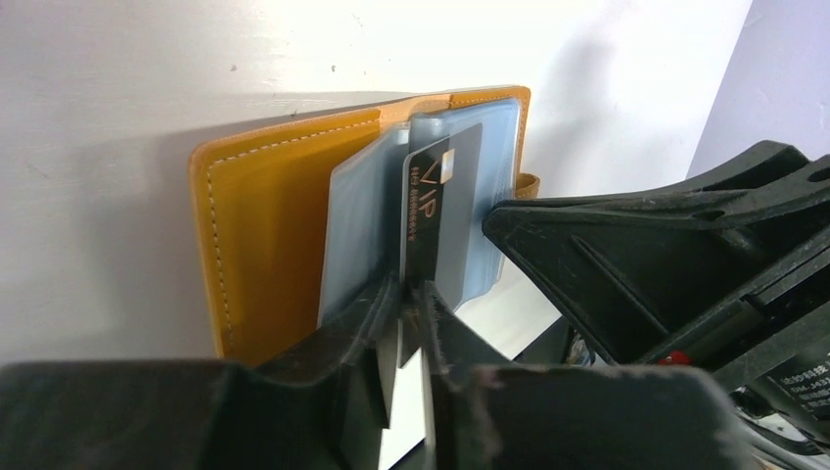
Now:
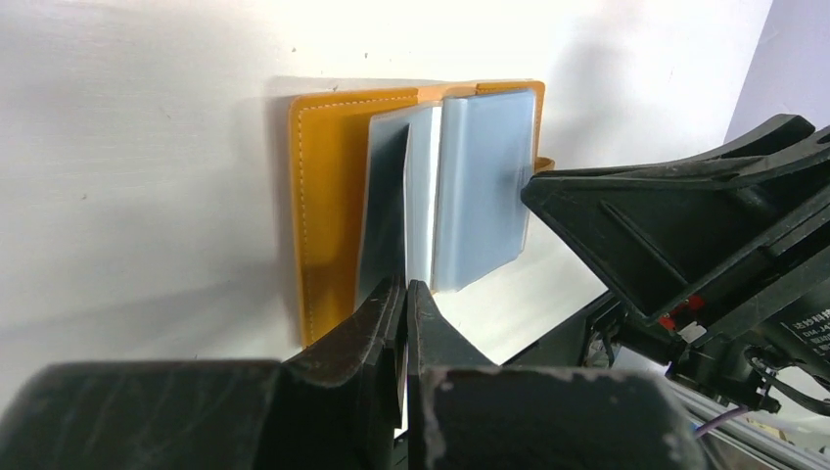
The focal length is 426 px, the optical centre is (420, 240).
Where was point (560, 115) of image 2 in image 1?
[550, 121]
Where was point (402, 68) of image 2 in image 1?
[376, 82]
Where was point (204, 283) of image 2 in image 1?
hidden
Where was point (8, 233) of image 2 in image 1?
out of view
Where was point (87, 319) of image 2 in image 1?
out of view
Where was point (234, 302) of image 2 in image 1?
hidden
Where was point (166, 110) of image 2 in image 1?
[42, 164]
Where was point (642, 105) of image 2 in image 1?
[629, 103]
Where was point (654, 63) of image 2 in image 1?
[643, 58]
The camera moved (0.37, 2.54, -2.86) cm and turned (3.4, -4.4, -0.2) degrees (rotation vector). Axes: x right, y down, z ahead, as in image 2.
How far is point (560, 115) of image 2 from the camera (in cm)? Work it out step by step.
In image 1: (550, 121)
Lens distortion: small
With the camera's turn undone = (550, 121) rotated by (-3.4, 4.4, 0.2) degrees = (585, 146)
Disparity in y = 146 - 115 = 31 px
Pixels from centre = 146 - 240 = -94 px
Depth = (focal length * move down - pixels from centre * move ahead) / disparity = (426 * 2.54 - (-94) * (-2.86)) / 31 = (1082.04 - 268.84) / 31 = 813.2 / 31 = 26.2 cm
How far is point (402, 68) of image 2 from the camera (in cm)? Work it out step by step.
In image 1: (376, 82)
Lens distortion: small
With the camera's turn undone = (376, 82) rotated by (-3.4, 4.4, 0.2) degrees = (410, 111)
Disparity in y = 111 - 68 = 43 px
Pixels from centre = 111 - 240 = -129 px
Depth = (focal length * move down - pixels from centre * move ahead) / disparity = (426 * 2.54 - (-129) * (-2.86)) / 43 = (1082.04 - 368.94) / 43 = 713.1 / 43 = 16.6 cm
